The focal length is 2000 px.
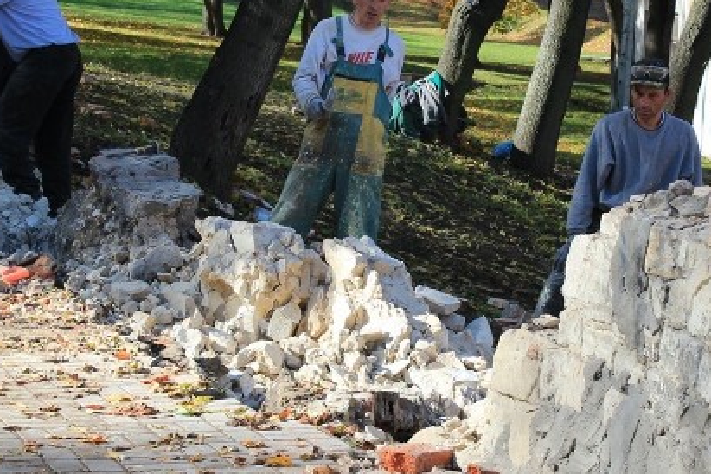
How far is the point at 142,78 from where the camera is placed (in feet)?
94.2

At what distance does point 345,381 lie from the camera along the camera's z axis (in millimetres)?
9335

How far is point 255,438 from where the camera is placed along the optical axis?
8.23 meters

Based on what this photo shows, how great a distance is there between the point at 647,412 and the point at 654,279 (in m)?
0.43

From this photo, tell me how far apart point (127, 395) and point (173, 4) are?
2173 inches

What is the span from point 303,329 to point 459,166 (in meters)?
14.1

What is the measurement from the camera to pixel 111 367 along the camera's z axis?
9754mm

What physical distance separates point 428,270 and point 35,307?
8.01 meters

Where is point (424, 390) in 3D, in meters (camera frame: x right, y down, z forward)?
(0.32, 0.70, 9.16)

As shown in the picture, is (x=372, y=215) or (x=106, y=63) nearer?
(x=372, y=215)

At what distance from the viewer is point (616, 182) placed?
9655 mm

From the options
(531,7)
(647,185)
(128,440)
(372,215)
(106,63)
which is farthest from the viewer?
(531,7)

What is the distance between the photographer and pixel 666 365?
6286 millimetres

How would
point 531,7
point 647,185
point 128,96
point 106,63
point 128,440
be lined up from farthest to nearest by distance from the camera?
point 531,7 → point 106,63 → point 128,96 → point 647,185 → point 128,440

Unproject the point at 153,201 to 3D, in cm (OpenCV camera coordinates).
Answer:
(-119, -21, 1177)

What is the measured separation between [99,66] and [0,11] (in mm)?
17407

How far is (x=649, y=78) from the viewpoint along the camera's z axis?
9605mm

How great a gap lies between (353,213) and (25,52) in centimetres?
279

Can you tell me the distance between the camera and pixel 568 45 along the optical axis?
79.3 ft

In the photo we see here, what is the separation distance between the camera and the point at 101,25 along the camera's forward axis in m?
47.6

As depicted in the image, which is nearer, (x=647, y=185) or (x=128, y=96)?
(x=647, y=185)

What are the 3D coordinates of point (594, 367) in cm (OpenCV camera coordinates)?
(82, 45, 689)

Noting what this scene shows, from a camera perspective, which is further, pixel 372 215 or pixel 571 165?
pixel 571 165
